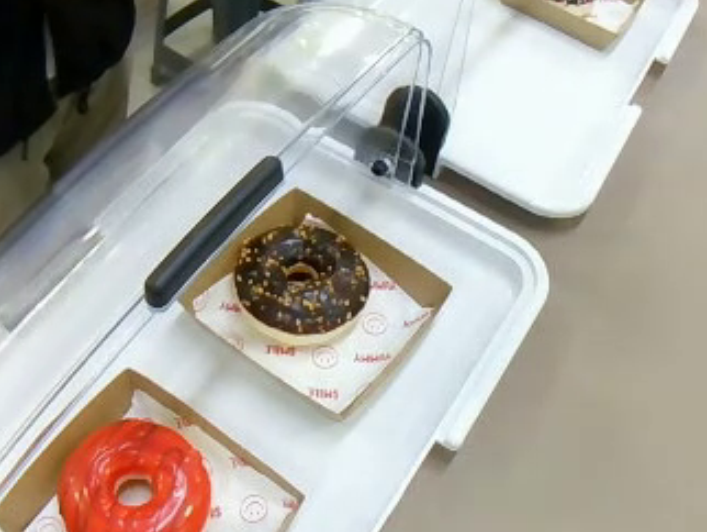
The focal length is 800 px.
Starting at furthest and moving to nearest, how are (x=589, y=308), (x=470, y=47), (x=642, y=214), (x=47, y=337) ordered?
(x=470, y=47)
(x=642, y=214)
(x=589, y=308)
(x=47, y=337)

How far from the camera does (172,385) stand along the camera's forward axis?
51.0cm

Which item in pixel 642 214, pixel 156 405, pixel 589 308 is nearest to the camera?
pixel 156 405

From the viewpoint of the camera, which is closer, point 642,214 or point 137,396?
point 137,396

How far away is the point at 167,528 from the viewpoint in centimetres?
42.7

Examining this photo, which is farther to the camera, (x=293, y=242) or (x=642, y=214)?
(x=642, y=214)

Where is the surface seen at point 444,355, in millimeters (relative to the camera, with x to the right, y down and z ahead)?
(63, 62, 548)

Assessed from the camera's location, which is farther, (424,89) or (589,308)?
(589,308)

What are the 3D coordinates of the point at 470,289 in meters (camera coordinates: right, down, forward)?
(0.086, 0.017, 0.581)

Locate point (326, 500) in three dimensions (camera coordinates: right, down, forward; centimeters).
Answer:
(-1.8, 14.4, 47.7)

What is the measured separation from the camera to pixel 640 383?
0.560 meters

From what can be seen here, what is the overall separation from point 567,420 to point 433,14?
29.8cm

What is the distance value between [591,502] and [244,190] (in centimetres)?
31.7

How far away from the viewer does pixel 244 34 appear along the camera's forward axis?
0.494 meters

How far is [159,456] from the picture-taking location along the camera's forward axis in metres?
0.451

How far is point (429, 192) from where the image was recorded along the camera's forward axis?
605 mm

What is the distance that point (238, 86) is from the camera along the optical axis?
449 millimetres

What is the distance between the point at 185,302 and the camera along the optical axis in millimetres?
534

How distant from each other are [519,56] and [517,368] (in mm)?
342

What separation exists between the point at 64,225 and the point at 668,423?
43.0 cm

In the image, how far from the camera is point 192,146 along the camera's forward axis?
0.419m

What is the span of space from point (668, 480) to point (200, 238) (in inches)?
14.67

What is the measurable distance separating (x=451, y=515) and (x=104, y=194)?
0.288 metres
